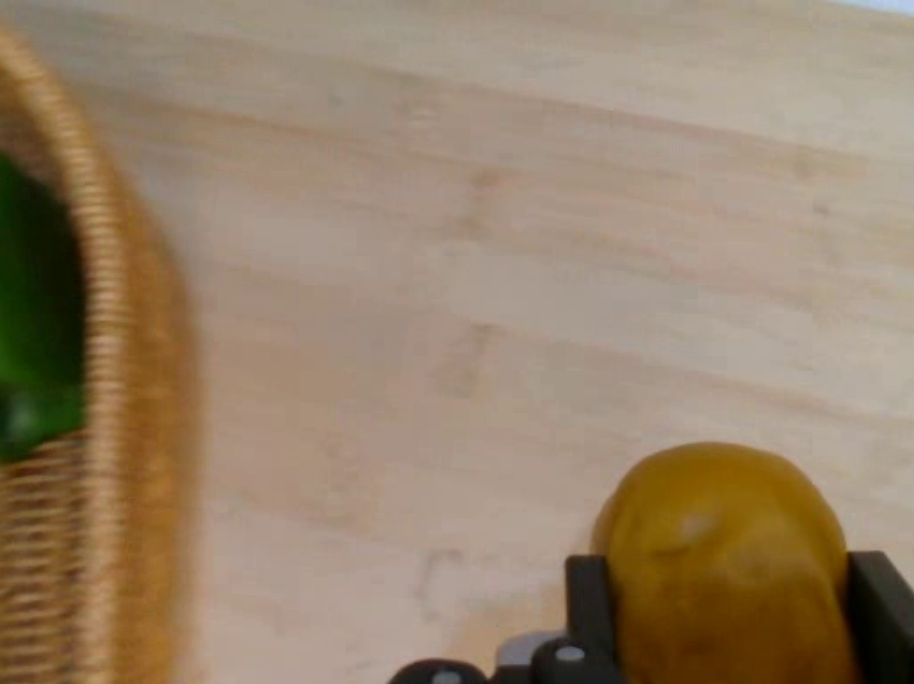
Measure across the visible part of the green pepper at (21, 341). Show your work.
True span ≈ 8.4 cm
Edge pixels: (21, 170), (21, 458)
Span in the image = 458 − 170 = 288 px
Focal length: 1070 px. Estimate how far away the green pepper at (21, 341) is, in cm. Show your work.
Depth = focal length × true span / span in the image = 1070 × 8.4 / 288 = 31.2 cm
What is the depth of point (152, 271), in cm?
31.2
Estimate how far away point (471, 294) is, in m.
0.334
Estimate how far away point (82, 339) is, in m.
0.316
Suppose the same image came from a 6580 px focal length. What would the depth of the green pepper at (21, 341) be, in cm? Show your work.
Depth = focal length × true span / span in the image = 6580 × 8.4 / 288 = 191.9 cm
